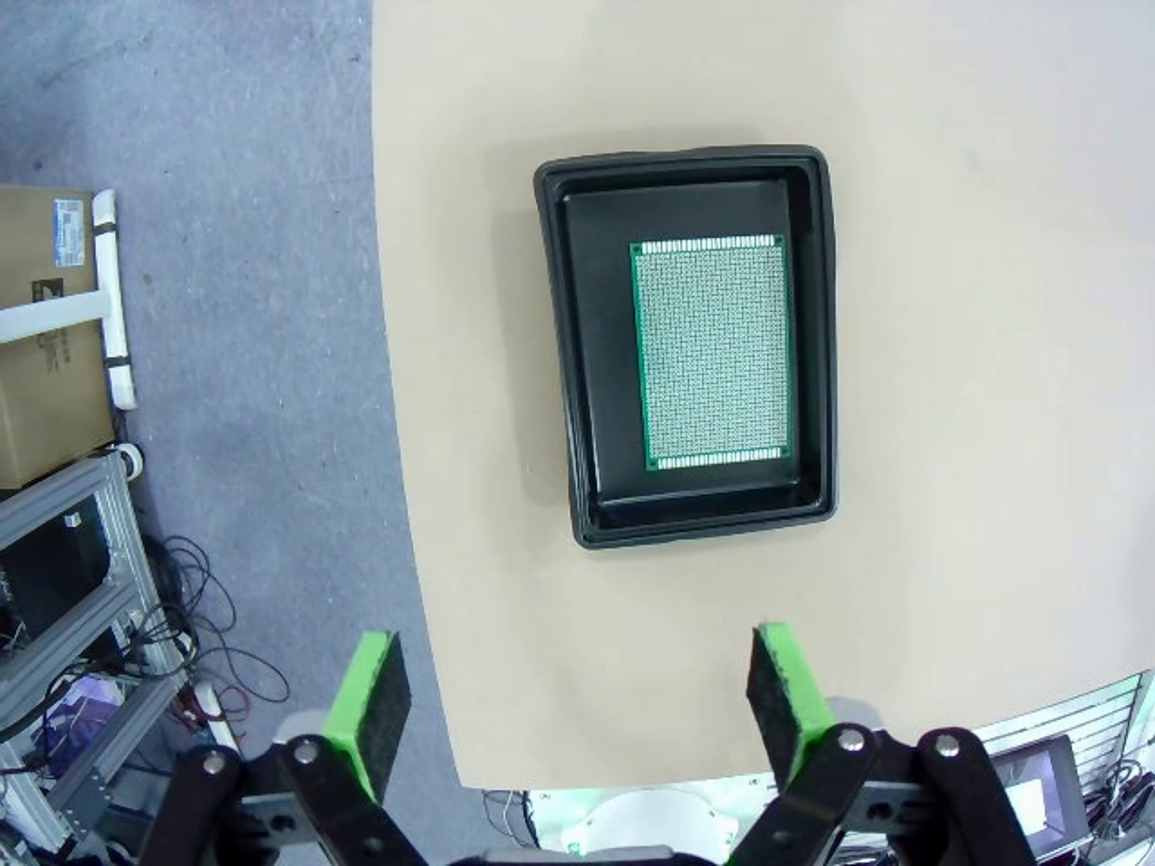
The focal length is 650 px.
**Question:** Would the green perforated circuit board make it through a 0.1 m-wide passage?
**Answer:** yep

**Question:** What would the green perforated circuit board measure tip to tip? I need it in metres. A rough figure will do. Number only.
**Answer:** 0.12

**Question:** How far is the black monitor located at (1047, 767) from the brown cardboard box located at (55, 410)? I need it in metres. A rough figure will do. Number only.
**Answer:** 1.75

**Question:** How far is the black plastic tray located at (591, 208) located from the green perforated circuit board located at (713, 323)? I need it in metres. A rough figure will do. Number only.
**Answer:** 0.09

